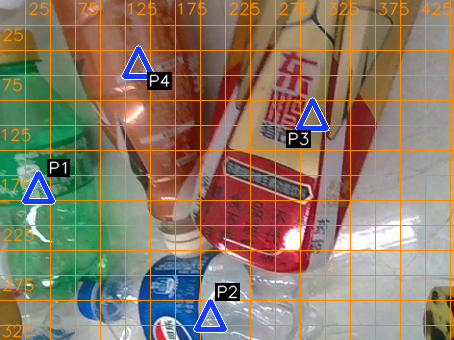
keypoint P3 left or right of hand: Right
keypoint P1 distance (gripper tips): 163mm
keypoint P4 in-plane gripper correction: 35mm to the left and 31mm up
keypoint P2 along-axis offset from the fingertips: 76mm
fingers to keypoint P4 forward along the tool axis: 108mm
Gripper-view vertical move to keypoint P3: Up
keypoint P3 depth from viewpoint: 144mm
